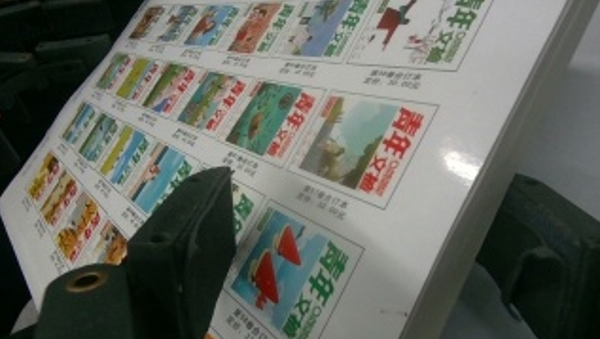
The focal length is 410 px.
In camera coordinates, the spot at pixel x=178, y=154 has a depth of 0.170 metres.
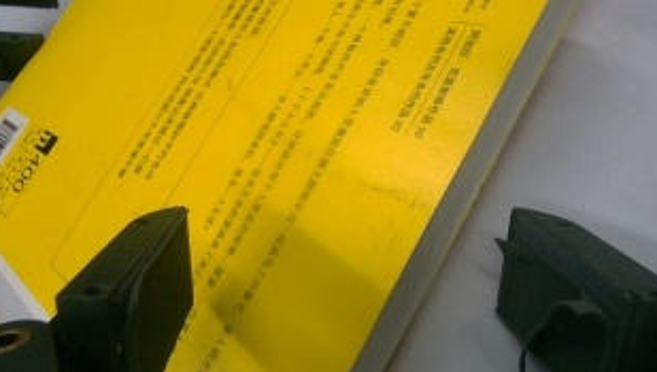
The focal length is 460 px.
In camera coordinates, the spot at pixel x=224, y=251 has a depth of 0.126 metres.
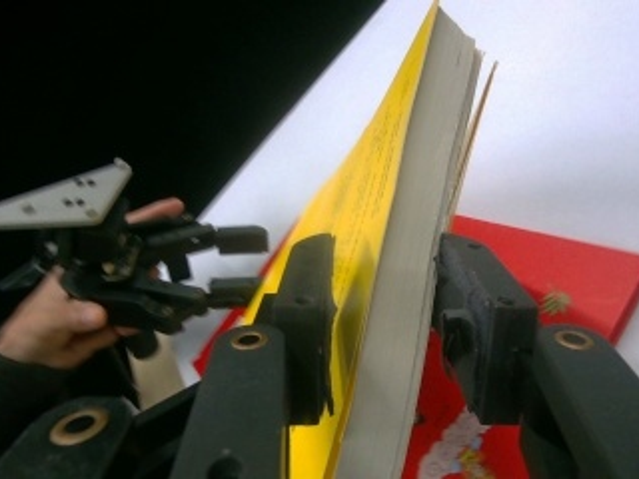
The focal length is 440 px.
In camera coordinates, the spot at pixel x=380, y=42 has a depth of 0.485 metres.
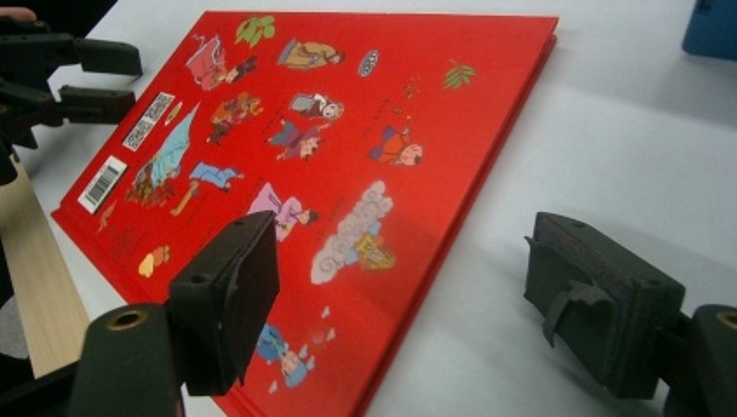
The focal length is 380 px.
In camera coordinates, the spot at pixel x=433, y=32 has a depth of 0.166 metres.
